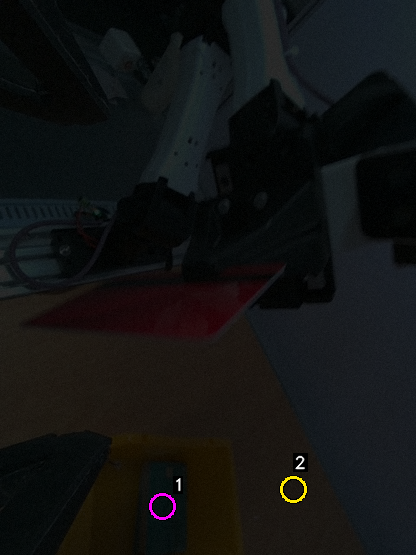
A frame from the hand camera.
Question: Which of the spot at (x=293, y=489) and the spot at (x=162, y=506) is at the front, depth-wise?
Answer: the spot at (x=162, y=506)

